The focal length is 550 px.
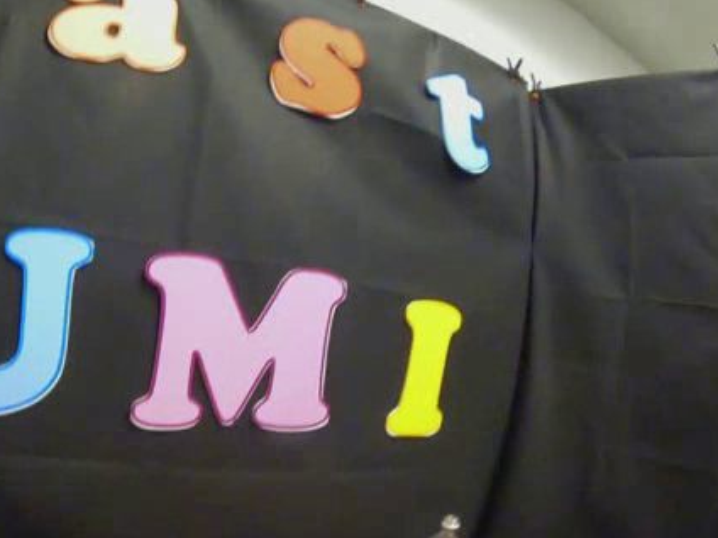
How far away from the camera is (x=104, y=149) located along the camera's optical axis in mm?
750

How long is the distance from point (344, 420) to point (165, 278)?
0.44m

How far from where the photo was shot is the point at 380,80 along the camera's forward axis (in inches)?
42.57

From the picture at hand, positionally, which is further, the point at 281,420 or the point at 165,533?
the point at 281,420

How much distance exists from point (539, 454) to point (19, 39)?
145.4 cm

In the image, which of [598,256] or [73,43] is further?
[598,256]

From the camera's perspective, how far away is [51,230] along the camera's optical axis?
0.69m

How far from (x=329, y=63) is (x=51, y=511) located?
1.04 m

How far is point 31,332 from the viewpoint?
652 mm

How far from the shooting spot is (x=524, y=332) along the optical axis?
130.0cm

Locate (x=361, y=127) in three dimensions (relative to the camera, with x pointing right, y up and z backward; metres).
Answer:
(0.022, 0.310, -1.039)

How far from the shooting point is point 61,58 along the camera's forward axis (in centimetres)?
72.0

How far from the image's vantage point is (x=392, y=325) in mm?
1037

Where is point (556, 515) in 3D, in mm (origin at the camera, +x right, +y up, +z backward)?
(546, -624, -1161)

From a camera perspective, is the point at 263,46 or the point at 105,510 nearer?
the point at 105,510

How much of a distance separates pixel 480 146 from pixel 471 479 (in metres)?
0.85

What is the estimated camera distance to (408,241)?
42.50 inches

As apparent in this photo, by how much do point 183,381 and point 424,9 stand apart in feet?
3.66

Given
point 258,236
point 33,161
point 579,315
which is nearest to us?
point 33,161

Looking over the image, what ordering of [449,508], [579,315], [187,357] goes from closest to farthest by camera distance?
[187,357] < [449,508] < [579,315]

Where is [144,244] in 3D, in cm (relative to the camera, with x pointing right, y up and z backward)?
(-31.9, 4.7, -77.2)

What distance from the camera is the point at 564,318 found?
1300mm

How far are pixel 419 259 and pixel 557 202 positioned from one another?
502mm
